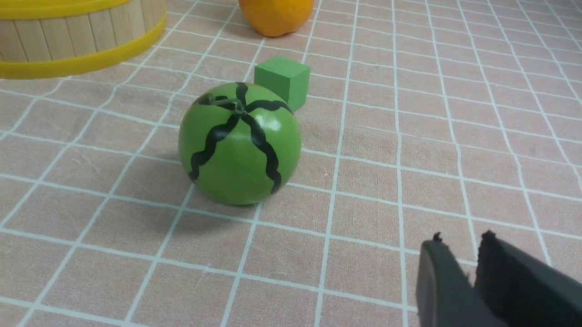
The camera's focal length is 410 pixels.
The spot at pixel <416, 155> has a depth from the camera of 13.2 inches.
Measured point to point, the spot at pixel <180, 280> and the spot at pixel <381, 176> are 6.4 inches apart.
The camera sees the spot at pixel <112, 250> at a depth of 9.5 inches.
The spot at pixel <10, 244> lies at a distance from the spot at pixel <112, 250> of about 2.3 inches.
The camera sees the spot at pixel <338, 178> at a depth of 12.0 inches.
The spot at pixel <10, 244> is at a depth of 9.4 inches.
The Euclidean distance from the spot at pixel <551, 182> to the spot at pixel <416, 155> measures 4.2 inches.
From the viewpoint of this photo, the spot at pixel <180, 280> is 9.1 inches away.
